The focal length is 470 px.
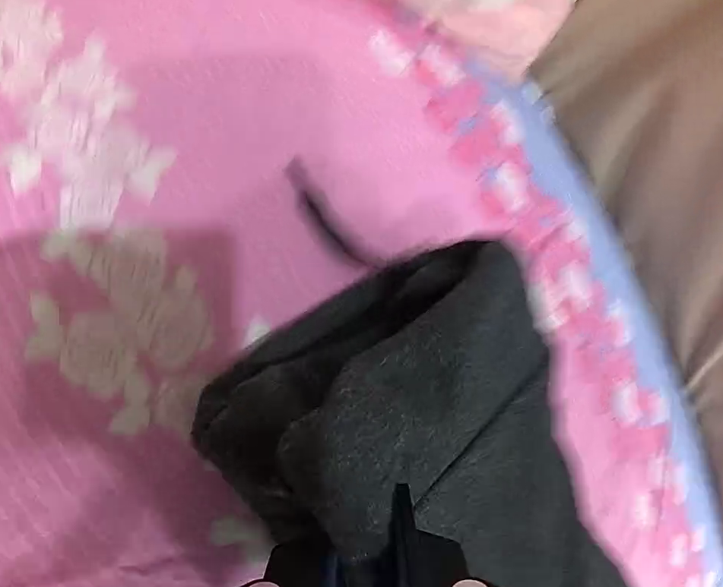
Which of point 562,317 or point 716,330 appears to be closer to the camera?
point 562,317

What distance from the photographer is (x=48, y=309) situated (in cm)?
12.1

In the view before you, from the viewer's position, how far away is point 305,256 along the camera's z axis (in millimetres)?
189

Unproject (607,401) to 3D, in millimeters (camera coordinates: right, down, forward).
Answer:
(184, 74, 308)

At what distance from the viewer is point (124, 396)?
12.8 cm

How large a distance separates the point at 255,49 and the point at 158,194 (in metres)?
0.11

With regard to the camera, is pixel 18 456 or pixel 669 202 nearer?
pixel 18 456

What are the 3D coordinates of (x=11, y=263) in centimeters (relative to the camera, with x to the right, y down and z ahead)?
(-11.0, -1.6, 11.8)

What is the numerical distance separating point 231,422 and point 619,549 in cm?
30.0

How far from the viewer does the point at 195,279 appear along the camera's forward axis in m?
0.16

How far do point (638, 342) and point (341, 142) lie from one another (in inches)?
12.85

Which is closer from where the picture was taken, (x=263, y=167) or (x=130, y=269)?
(x=130, y=269)

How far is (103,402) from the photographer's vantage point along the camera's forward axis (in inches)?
4.83

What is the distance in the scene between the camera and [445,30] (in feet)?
1.14

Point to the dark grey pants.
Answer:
(444, 423)

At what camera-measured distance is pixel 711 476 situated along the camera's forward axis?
1.402 feet

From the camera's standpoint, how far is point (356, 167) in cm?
22.7

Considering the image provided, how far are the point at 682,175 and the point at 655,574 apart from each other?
362 millimetres
